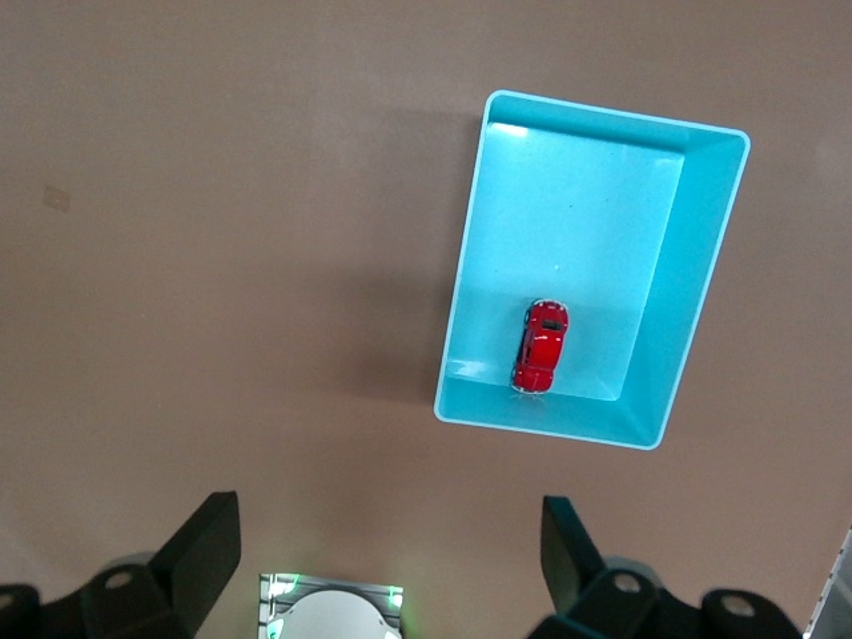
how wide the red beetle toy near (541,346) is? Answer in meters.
0.044
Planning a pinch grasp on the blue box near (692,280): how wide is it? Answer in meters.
0.256
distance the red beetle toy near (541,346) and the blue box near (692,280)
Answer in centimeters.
16.7
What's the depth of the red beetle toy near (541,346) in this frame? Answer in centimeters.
57.2
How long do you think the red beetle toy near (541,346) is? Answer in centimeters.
10.8
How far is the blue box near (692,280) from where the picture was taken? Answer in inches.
20.1
